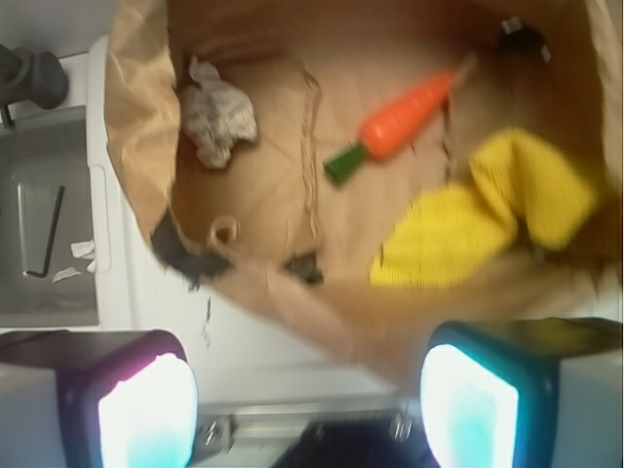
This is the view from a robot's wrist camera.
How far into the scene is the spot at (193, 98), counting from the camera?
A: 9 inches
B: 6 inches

A

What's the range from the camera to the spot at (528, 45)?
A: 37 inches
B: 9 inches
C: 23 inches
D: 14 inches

B

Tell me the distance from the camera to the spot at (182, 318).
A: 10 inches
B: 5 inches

A

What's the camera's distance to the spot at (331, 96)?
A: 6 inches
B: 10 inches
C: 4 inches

B

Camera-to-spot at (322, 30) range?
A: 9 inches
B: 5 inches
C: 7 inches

A

